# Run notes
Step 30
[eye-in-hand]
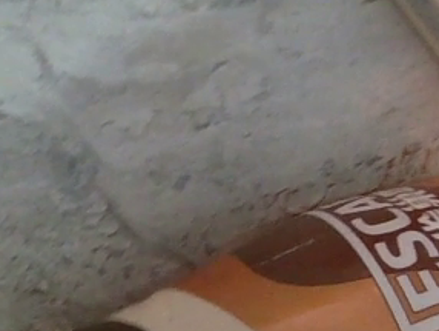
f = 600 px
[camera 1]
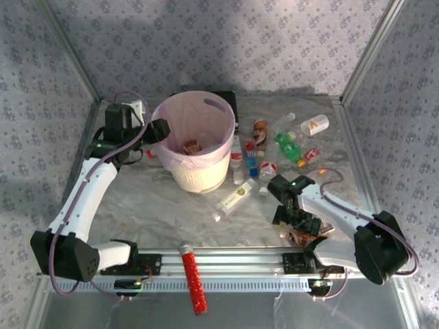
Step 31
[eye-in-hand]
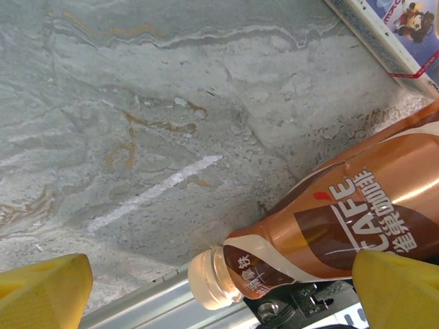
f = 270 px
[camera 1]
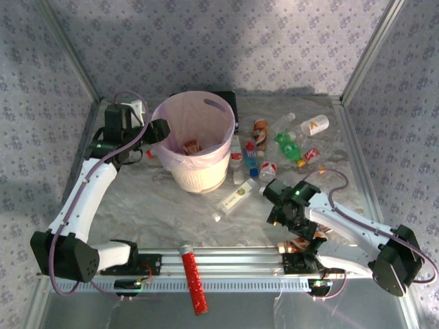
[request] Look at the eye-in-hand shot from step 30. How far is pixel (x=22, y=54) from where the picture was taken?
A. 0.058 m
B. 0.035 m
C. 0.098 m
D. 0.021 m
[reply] C
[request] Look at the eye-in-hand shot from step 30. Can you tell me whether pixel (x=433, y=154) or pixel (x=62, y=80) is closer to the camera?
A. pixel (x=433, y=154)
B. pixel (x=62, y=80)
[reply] B
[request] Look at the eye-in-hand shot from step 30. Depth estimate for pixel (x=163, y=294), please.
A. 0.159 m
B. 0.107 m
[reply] B
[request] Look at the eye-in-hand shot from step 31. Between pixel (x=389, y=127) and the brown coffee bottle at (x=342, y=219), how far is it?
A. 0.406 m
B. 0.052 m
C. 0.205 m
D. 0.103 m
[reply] B
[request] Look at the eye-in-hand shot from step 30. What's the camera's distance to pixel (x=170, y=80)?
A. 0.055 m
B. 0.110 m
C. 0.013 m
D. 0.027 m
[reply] B
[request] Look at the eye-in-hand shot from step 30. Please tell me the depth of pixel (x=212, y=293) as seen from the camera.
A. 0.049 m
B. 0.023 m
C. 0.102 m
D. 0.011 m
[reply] C
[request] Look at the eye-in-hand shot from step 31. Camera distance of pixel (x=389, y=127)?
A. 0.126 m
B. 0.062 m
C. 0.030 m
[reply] A
